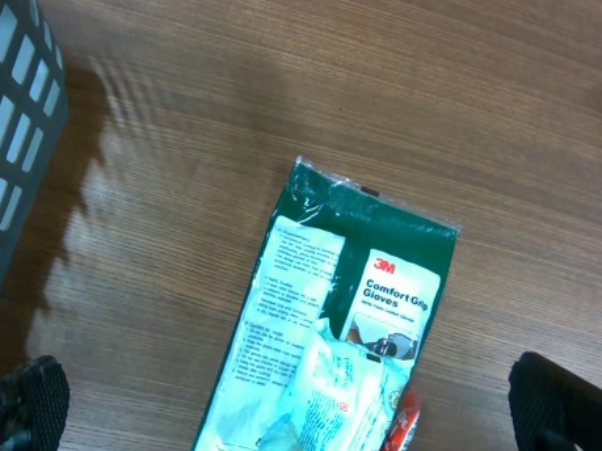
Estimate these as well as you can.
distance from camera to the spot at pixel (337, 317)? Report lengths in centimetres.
I'd estimate 29.6 cm.
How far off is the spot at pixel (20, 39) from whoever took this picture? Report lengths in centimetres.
It's 19.9 cm away.
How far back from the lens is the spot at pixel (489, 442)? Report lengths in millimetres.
It's about 318 mm away.
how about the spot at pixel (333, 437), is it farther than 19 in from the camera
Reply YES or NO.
NO
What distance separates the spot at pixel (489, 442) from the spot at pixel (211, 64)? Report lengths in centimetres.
roughly 35.2 cm
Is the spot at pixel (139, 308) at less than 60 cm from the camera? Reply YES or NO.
YES
